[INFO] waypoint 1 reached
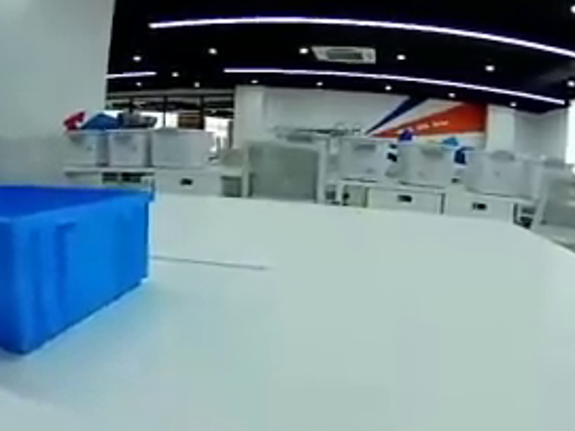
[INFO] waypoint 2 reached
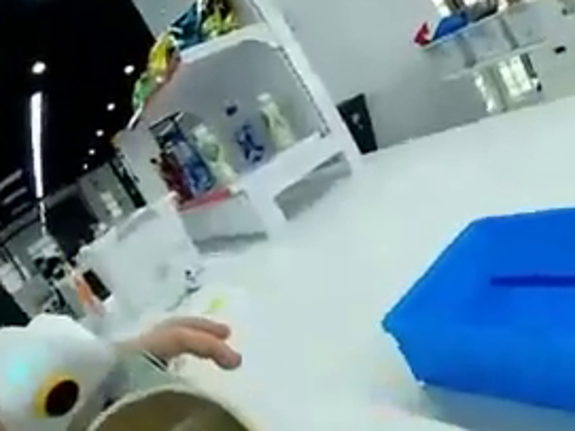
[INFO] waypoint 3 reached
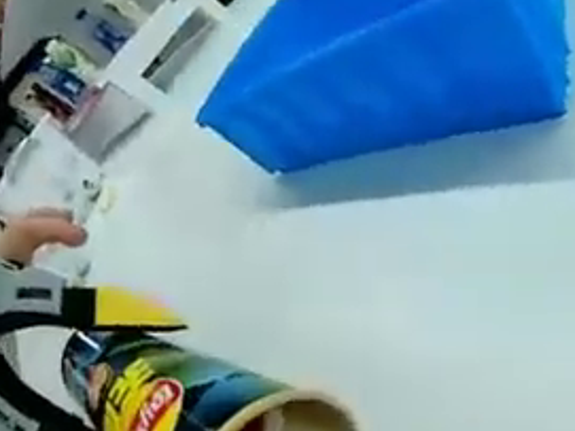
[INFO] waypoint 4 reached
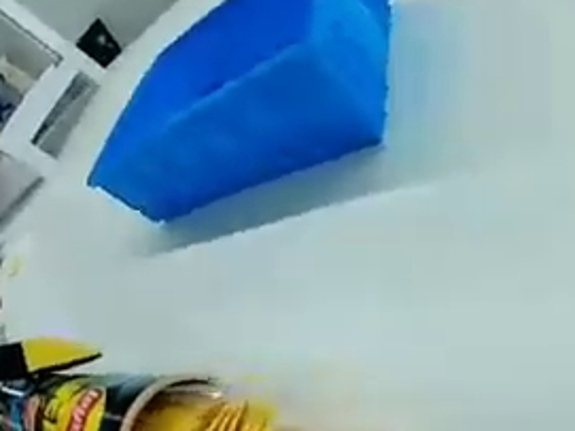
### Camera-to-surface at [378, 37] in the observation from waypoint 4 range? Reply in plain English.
Looks like 0.9 feet.

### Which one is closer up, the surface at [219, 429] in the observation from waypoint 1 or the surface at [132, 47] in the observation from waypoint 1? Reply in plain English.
Should be the surface at [219, 429] in the observation from waypoint 1.

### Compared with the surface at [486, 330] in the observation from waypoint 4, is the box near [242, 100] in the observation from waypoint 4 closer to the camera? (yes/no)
No

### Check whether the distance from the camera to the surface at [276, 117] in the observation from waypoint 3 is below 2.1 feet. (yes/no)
Yes

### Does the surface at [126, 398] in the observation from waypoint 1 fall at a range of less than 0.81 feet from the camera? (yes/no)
Yes

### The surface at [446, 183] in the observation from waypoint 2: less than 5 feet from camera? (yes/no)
Yes

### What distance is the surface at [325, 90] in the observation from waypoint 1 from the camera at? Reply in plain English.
The depth is 18.1 feet.

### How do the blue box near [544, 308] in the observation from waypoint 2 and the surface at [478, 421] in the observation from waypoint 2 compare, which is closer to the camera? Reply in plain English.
It looks like the surface at [478, 421] in the observation from waypoint 2 is nearer.

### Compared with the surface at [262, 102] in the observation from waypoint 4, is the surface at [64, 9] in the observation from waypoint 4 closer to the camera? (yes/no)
No

